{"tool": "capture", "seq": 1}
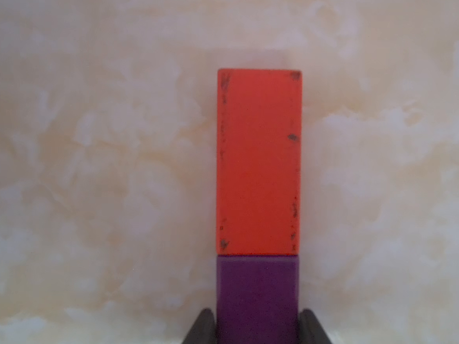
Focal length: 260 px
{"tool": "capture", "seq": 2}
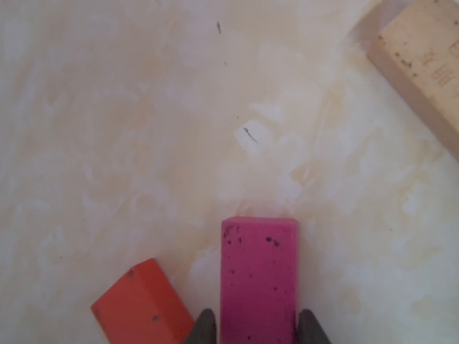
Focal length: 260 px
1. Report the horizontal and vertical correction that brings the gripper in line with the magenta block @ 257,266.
Right: 0mm and up: 15mm.
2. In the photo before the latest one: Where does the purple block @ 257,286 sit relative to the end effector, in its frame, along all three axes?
Right: 0mm, up: 15mm and forward: 2mm.
